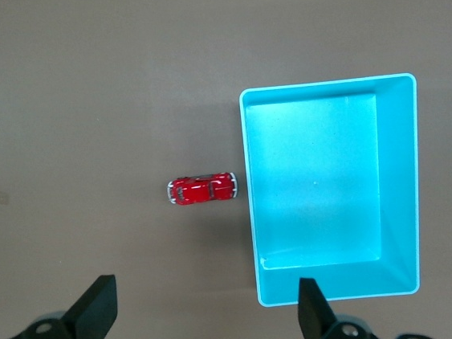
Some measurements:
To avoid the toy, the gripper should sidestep right.
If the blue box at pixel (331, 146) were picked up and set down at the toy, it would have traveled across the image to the left.
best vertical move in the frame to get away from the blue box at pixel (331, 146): down
